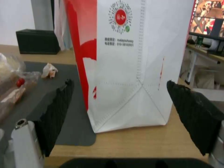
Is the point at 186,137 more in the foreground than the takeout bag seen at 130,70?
No.
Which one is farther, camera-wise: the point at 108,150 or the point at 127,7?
The point at 108,150.
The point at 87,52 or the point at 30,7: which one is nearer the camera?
The point at 87,52.
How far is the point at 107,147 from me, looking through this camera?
25.4 cm.
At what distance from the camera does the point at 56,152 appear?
23.7 cm.
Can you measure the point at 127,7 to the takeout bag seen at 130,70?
8.9 cm.
